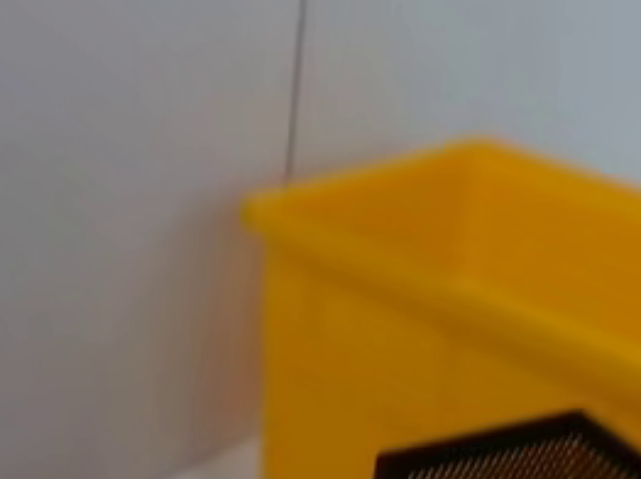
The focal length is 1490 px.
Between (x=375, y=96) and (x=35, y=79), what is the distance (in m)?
0.18

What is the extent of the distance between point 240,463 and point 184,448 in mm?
27

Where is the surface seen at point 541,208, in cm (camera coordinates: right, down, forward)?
(8.9, -1.2, 60.1)

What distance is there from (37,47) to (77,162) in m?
0.04

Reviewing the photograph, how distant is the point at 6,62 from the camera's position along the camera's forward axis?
0.46m

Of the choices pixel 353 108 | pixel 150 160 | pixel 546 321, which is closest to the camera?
pixel 546 321

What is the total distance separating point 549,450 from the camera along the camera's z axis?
422 millimetres

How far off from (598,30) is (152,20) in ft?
1.00

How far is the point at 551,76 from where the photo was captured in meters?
0.71

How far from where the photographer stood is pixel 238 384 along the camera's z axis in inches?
23.49

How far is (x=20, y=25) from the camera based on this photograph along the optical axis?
1.499 feet

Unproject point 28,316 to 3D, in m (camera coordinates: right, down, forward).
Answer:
(-0.098, 0.026, 0.497)

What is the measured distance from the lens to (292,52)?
56.2 centimetres

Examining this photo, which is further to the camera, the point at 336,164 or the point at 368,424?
the point at 336,164

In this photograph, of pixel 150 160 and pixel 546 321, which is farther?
pixel 150 160

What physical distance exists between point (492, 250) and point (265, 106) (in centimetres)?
12.4

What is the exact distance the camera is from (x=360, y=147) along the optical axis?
0.61 m

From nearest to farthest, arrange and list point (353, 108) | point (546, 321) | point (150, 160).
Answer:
point (546, 321) < point (150, 160) < point (353, 108)

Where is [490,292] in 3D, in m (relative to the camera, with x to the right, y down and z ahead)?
(0.071, 0.022, 0.625)

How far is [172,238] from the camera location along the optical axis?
540mm

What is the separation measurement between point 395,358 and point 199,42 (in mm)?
130

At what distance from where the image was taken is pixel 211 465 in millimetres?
593
